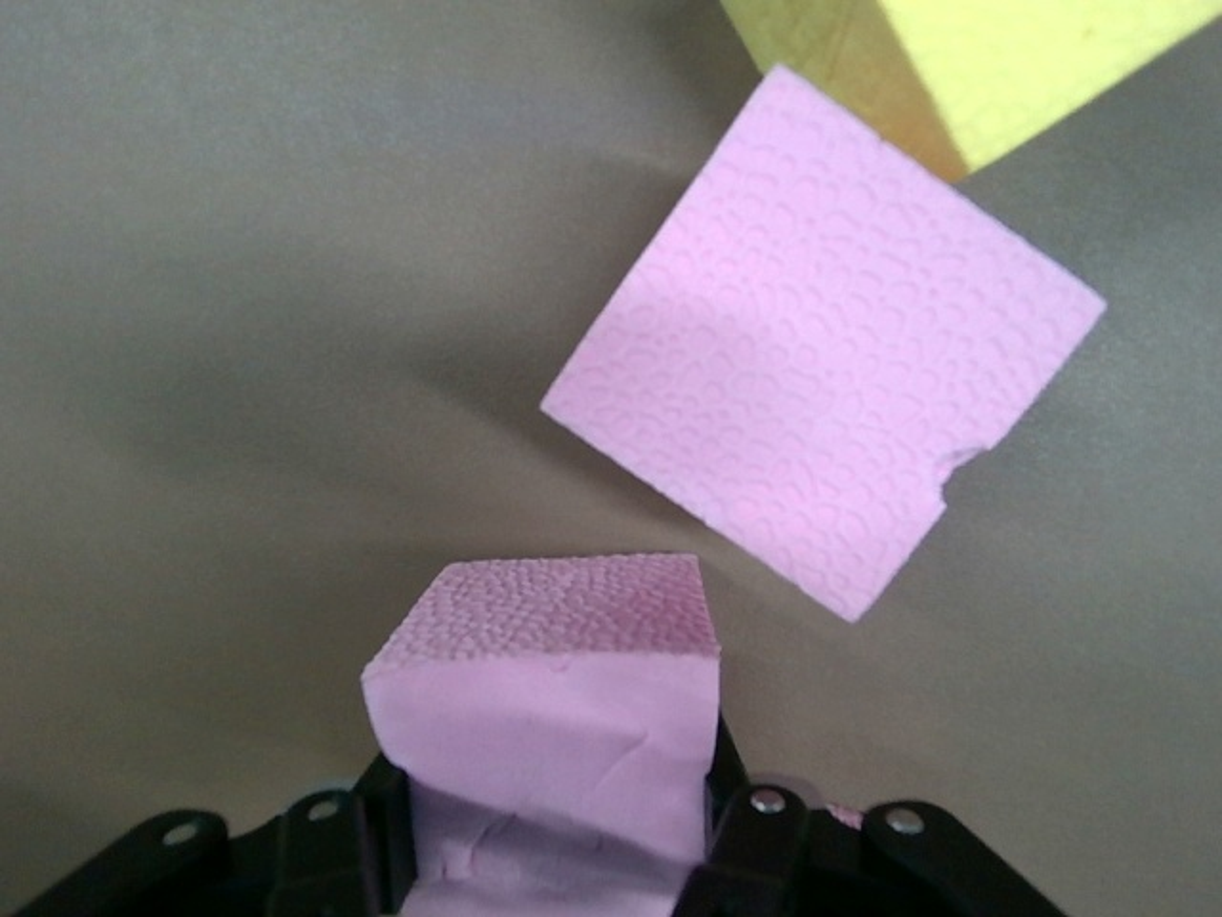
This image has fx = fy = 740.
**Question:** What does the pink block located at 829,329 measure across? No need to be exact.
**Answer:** 6 cm

